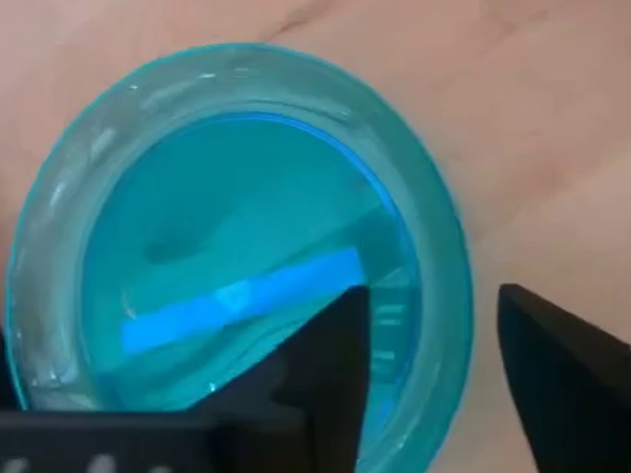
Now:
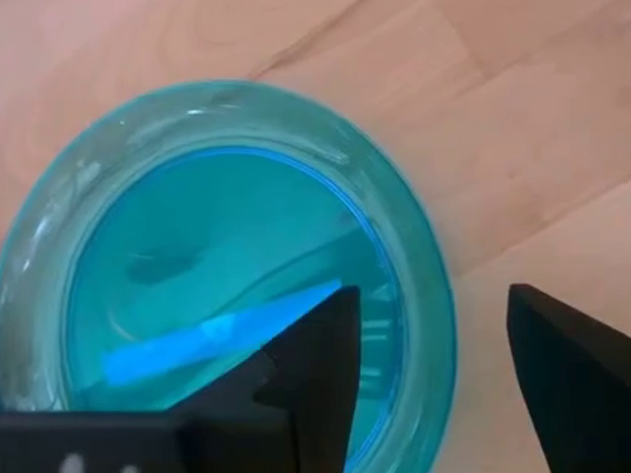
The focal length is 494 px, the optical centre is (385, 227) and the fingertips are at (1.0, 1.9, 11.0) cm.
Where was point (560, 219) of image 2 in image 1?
[579, 181]
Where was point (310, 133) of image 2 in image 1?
[326, 97]
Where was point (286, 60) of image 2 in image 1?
[300, 20]
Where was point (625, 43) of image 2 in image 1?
out of view
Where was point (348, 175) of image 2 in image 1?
[365, 141]
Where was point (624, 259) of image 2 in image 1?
out of view
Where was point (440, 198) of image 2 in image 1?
[457, 159]
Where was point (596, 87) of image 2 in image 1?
[617, 43]
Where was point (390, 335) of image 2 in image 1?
[405, 315]
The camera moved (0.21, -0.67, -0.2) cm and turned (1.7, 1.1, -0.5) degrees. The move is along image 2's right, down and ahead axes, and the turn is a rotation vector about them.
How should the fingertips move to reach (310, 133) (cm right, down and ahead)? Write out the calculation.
Same point in image 1: (326, 97)
Lens distortion: small
Without the rotation = (326, 97) rotated by (-1.7, -1.1, 0.5) degrees = (318, 112)
Disparity in y = 112 - 133 = -21 px
Pixels from centre = 112 - 227 = -115 px
Depth = (focal length · move down - pixels from centre · move ahead) / disparity = (494 · (-0.67) - (-115) · (-0.2)) / (-21) = (-330.98 - 23) / (-21) = -353.98 / (-21) = 16.9 cm
Right of the camera = (x - centre x) · depth / focal length = (310 - 385) · 16.9 / 494 = -2.6 cm
Down from the camera = (y - centre y) · depth / focal length = (133 - 227) · 16.9 / 494 = -3.2 cm
From the fingertips = (right, down, depth) - fingertips = (-2.6, -3.2, 16.9) - (1.0, 1.9, 11.0) = (-3.6, -5.1, 5.9) cm
Is that point where the fingertips would close? no
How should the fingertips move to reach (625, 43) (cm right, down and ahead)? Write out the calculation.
Same point in image 1: out of view, so can't triangulate
Depth by eye ≈ 14.8 cm
Right of the camera = (x - centre x) · depth / focal length = (625 - 385) · 14.8 / 494 = 7.2 cm
Down from the camera = (y - centre y) · depth / focal length = (43 - 227) · 14.8 / 494 = -5.5 cm
From the fingertips = (right, down, depth) - fingertips = (7.2, -5.5, 14.8) - (1.0, 1.9, 11.0) = (6.2, -7.4, 3.8) cm
Is that point where the fingertips would close? no
